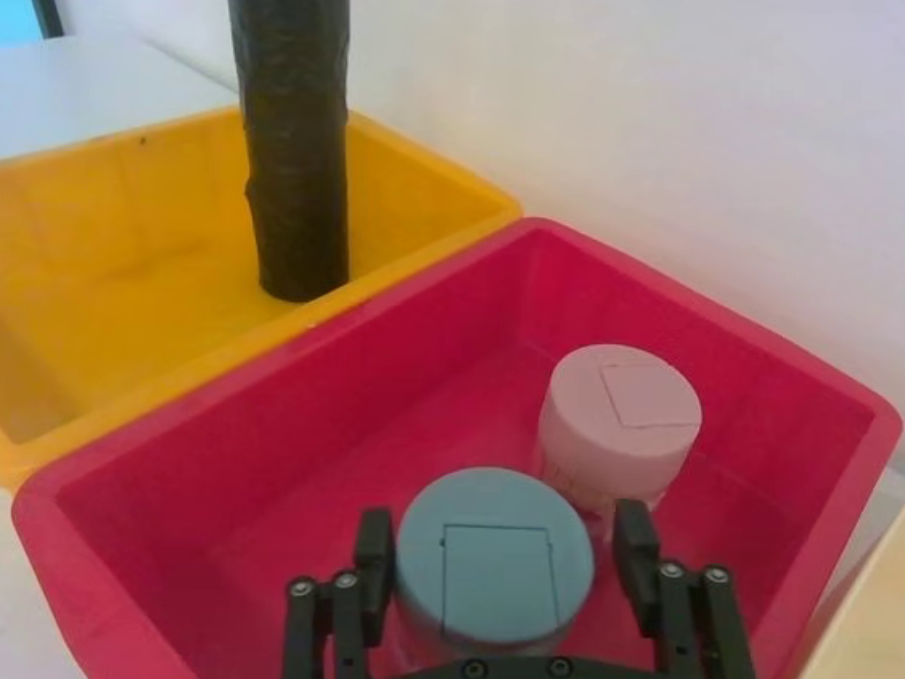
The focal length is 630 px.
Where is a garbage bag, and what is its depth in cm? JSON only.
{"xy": [290, 37], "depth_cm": 23.7}
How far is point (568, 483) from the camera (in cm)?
20.0
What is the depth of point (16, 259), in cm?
29.1
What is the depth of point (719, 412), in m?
0.268
